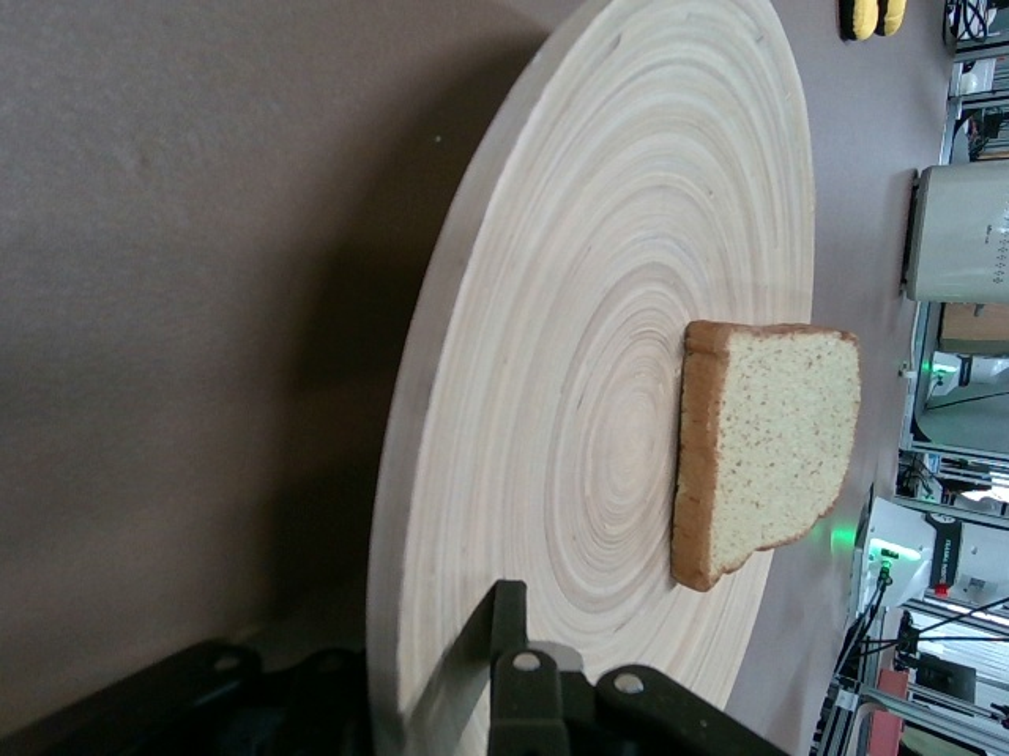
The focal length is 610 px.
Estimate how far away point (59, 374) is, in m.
0.091
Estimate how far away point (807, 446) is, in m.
0.294
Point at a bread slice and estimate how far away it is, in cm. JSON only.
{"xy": [773, 392], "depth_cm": 26.8}
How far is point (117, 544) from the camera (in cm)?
10.1
